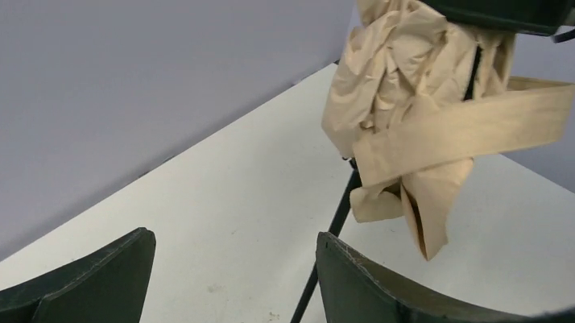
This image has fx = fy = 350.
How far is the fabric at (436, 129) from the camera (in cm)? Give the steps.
Physical size ≈ 11.8 cm
Opposite edges: (406, 218), (473, 27)
Size in pixels = sqrt((473 - 406)^2 + (218 - 27)^2) = 202 px
Distance = focal length * physical size / size in pixels = 350 * 11.8 / 202 = 20.4 cm
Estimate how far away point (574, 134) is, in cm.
64.8
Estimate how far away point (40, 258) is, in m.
0.55
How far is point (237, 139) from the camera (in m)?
0.72
